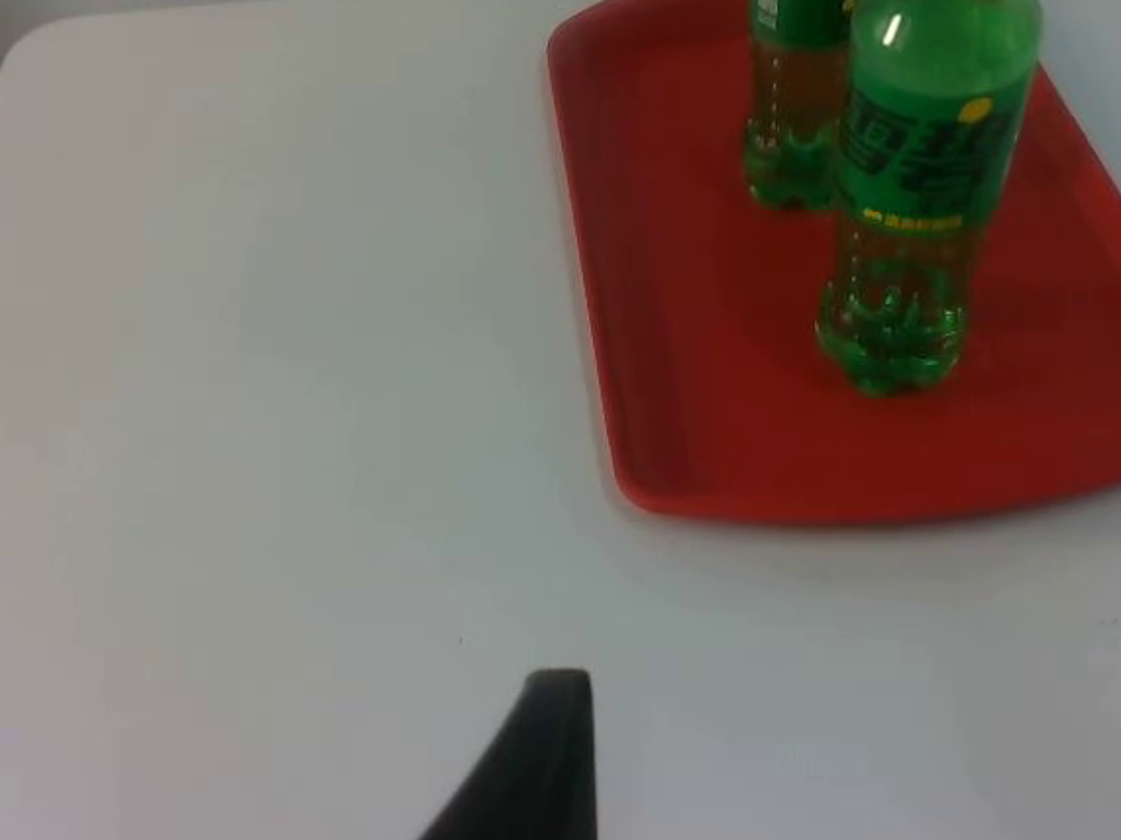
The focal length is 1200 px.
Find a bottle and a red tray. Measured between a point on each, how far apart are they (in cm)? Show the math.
Bottle: pixel (945, 30), depth ≈ 38.5 cm
Red tray: pixel (1090, 383), depth ≈ 51.0 cm
Gap across the image ≈ 14.4 cm
Depth gap = 51.0 − 38.5 = 12.5 cm
Distance = √(gap across the image² + depth gap²) = √(14.4² + 12.5²) = 19.1 cm
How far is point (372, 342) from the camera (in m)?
0.542
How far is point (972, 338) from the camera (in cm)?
52.9
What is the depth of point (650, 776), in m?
0.408
